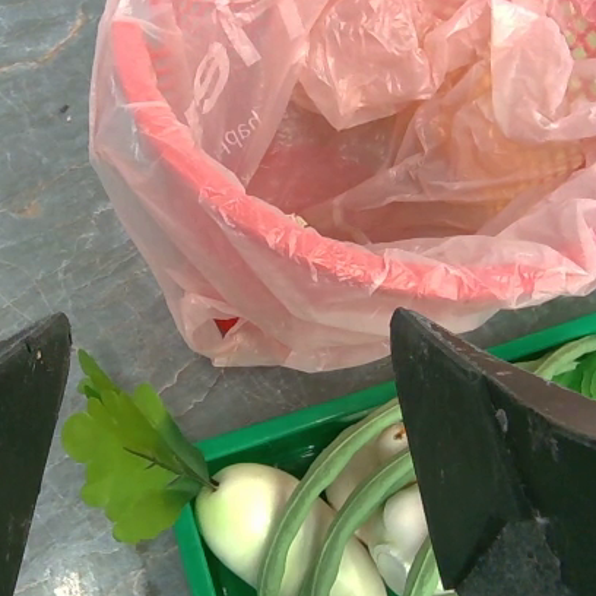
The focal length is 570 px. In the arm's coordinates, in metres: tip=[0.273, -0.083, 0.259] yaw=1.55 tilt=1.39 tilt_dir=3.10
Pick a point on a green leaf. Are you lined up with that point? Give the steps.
Green leaf: pixel (145, 471)
Where the gripper would land, going straight down: (202, 456)
Error right in the picture ≈ -0.028 m
Error up in the picture ≈ -0.012 m
Picture right, in the arm's axes = (cos(yaw), sin(yaw)) = (cos(1.55), sin(1.55)) = (0.021, 1.000)
Picture up, in the arm's axes = (-sin(yaw), cos(yaw)) = (-1.000, 0.021)
Move = error right × picture right + error up × picture up = -0.028 × (0.021, 1.000) + (-0.012) × (-1.000, 0.021) = (0.011, -0.028) m
Goal = tip + move = (0.273, -0.083) + (0.011, -0.028) = (0.284, -0.111) m
Distance to move = √(0.011² + (-0.028)²) = 0.030 m
Lined up (within 0.02 m)? 0.030 ≥ 0.02, so no
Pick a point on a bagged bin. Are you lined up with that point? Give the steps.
Bagged bin: pixel (368, 107)
Where the gripper would land, going straight down: (202, 456)
Error right in the picture ≈ 0.095 m
Error up in the picture ≈ 0.193 m
Picture right, in the arm's axes = (cos(yaw), sin(yaw)) = (cos(1.55), sin(1.55)) = (0.021, 1.000)
Picture up, in the arm's axes = (-sin(yaw), cos(yaw)) = (-1.000, 0.021)
Move = error right × picture right + error up × picture up = 0.095 × (0.021, 1.000) + 0.193 × (-1.000, 0.021) = (-0.191, 0.099) m
Goal = tip + move = (0.273, -0.083) + (-0.191, 0.099) = (0.082, 0.016) m
Distance to move = √((-0.191)² + 0.099²) = 0.215 m
Lined up (within 0.02 m)? 0.215 ≥ 0.02, so no
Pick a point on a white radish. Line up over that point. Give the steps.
White radish: pixel (238, 512)
Where the gripper would land, going straight down: (202, 456)
Error right in the picture ≈ 0.019 m
Error up in the picture ≈ -0.027 m
Picture right, in the arm's axes = (cos(yaw), sin(yaw)) = (cos(1.55), sin(1.55)) = (0.021, 1.000)
Picture up, in the arm's axes = (-sin(yaw), cos(yaw)) = (-1.000, 0.021)
Move = error right × picture right + error up × picture up = 0.019 × (0.021, 1.000) + (-0.027) × (-1.000, 0.021) = (0.027, 0.018) m
Goal = tip + move = (0.273, -0.083) + (0.027, 0.018) = (0.300, -0.065) m
Distance to move = √(0.027² + 0.018²) = 0.032 m
Already lined up (within 0.02 m)? 0.032 ≥ 0.02, so no
